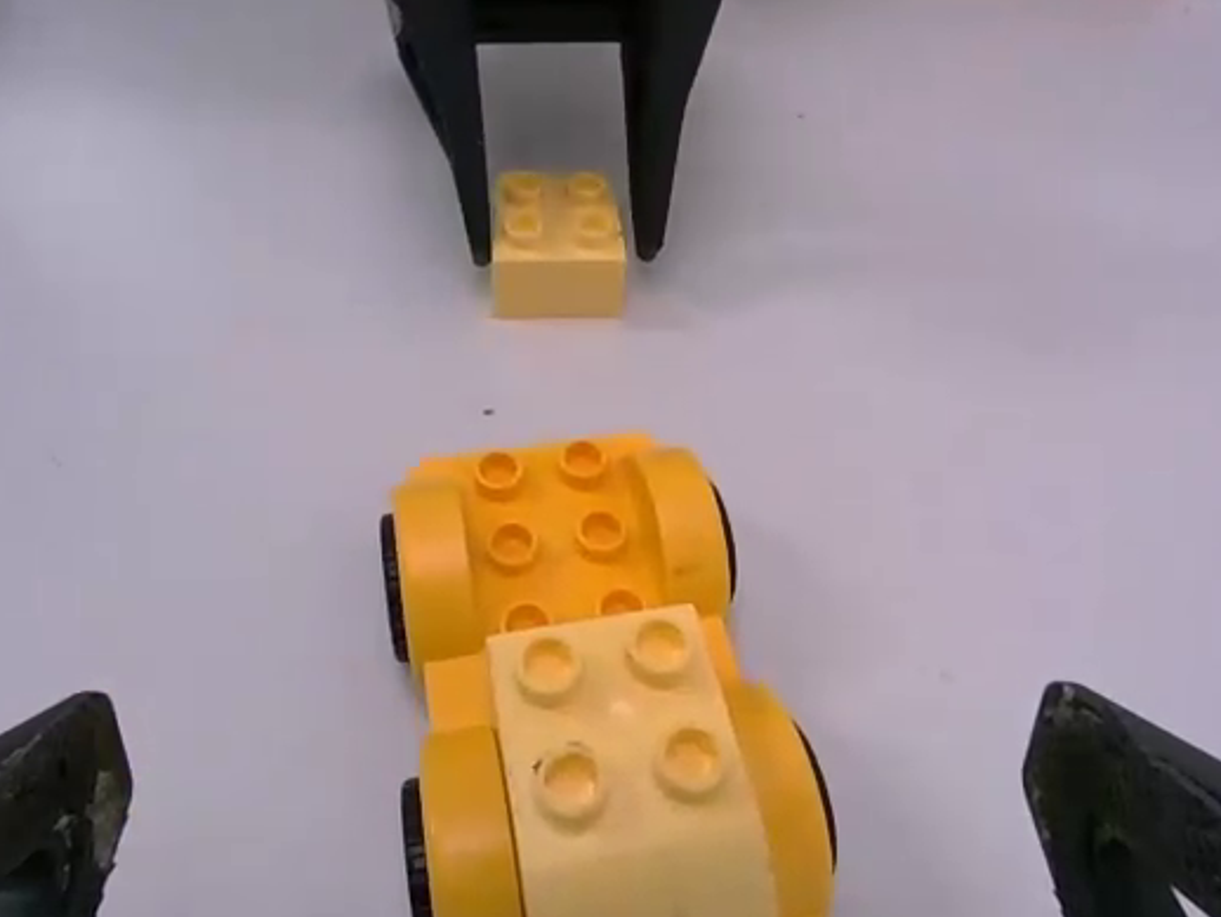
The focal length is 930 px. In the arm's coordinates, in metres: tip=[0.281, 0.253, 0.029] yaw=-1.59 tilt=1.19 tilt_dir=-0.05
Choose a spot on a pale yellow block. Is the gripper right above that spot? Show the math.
Pale yellow block: at (630, 790)
Going straight down, the gripper lands at: (566, 829)
Error right in the picture ≈ 0.008 m
Error up in the picture ≈ 0.005 m
Picture right, in the arm's axes = (cos(yaw), sin(yaw)) = (cos(-1.59), sin(-1.59)) = (-0.019, -1.000)
Picture up, in the arm's axes = (-sin(yaw), cos(yaw)) = (1.000, -0.019)
Move = error right × picture right + error up × picture up = 0.008 × (-0.019, -1.000) + 0.005 × (1.000, -0.019) = (0.005, -0.008) m
Target = tip + move = (0.281, 0.253) + (0.005, -0.008) = (0.286, 0.245) m
Length of the move = √(0.005² + (-0.008)²) = 0.009 m
Lined up (within 0.02 m)? 0.009 < 0.02, so yes
